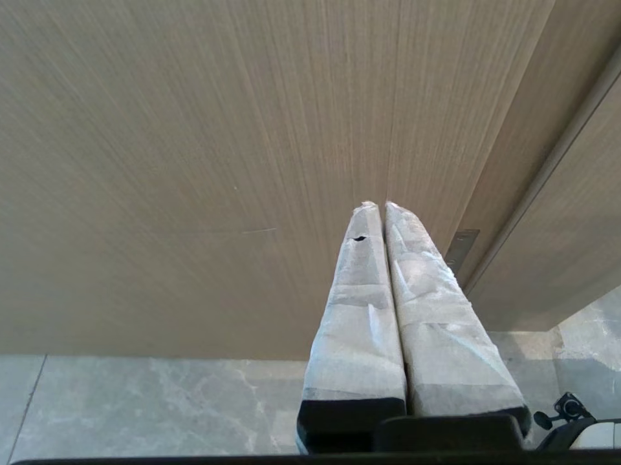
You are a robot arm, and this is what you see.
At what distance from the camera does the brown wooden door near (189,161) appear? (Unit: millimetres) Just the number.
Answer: 225
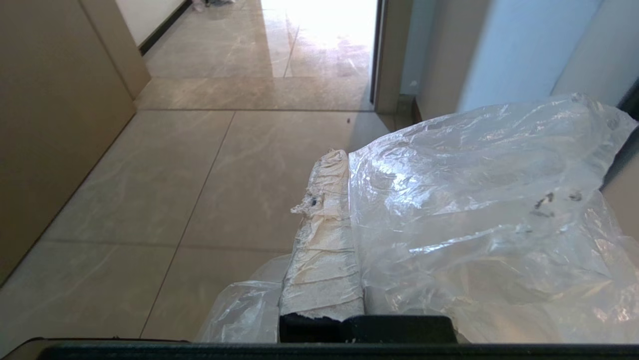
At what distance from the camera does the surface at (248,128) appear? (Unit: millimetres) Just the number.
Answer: 1198
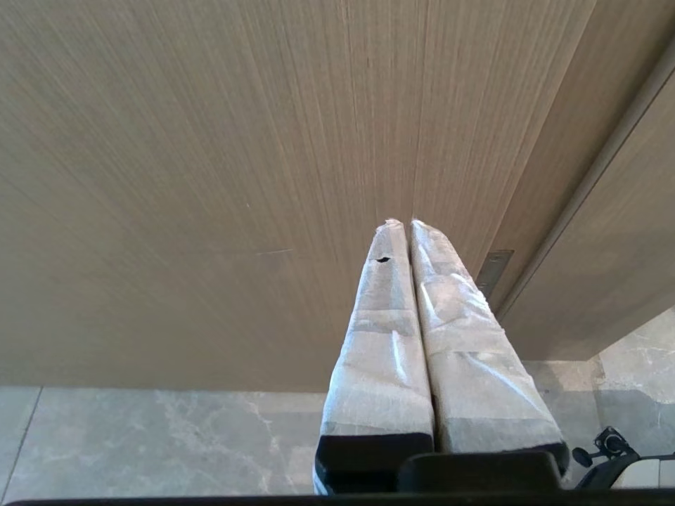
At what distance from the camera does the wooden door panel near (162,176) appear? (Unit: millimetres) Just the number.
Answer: 225
